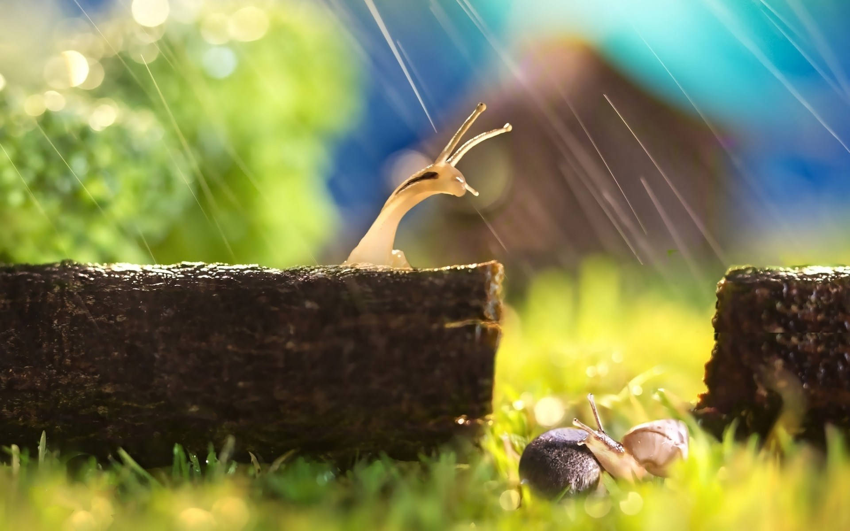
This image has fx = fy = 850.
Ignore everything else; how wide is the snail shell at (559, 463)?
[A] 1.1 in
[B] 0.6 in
[B]
